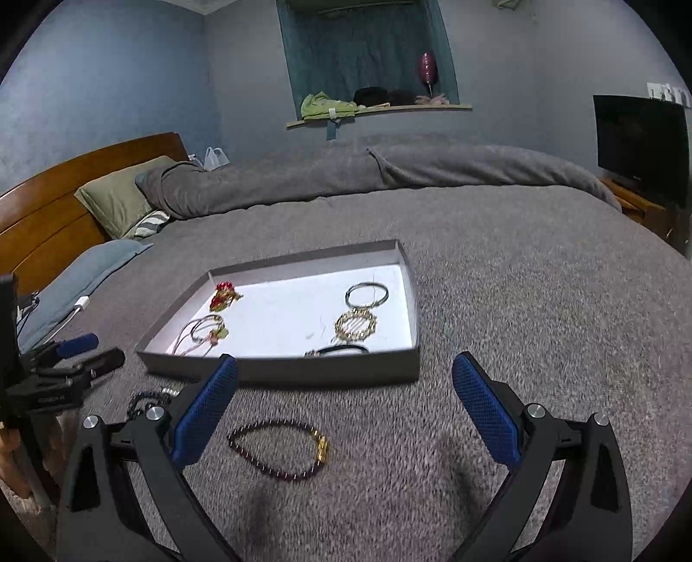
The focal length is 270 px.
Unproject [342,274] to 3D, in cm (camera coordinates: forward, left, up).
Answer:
(34.8, 0.0, 1.2)

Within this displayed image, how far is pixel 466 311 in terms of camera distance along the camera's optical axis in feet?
0.78

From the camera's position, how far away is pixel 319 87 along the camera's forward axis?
2148mm

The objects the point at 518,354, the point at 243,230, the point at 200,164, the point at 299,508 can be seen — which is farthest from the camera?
the point at 200,164

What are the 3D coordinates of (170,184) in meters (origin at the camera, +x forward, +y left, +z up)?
(0.977, 0.792, 0.454)

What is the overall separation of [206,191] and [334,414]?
1053 millimetres

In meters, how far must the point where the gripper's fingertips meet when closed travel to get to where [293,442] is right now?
0.08

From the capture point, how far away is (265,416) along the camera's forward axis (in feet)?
0.58

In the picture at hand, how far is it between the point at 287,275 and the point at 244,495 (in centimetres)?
28.8

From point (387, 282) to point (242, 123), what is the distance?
8.188ft

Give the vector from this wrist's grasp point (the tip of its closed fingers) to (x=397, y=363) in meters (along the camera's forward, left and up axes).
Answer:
(0.045, -0.037, -0.018)

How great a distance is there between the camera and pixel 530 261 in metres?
0.28

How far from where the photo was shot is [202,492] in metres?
0.12

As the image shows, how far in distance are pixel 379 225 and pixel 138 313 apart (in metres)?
0.48

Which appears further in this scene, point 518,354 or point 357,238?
point 357,238

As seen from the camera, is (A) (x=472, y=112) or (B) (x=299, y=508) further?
(A) (x=472, y=112)

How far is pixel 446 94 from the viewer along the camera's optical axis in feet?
5.83

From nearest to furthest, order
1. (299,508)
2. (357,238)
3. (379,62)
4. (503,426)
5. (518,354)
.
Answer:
(503,426), (299,508), (518,354), (357,238), (379,62)

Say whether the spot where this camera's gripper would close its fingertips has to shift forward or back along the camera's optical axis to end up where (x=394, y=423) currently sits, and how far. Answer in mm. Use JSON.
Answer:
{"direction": "forward", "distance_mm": 24}

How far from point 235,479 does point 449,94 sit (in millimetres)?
2579

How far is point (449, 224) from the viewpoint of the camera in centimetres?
43.7

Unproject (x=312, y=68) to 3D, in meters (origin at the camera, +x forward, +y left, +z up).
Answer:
(2.033, 0.300, 2.181)

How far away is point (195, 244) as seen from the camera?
653 mm

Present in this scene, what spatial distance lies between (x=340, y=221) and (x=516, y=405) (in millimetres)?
515

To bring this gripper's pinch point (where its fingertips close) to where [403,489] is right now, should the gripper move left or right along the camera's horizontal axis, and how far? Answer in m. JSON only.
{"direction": "right", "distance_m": 0.033}

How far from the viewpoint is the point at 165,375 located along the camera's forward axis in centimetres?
23.1

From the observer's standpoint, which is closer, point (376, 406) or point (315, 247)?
point (376, 406)
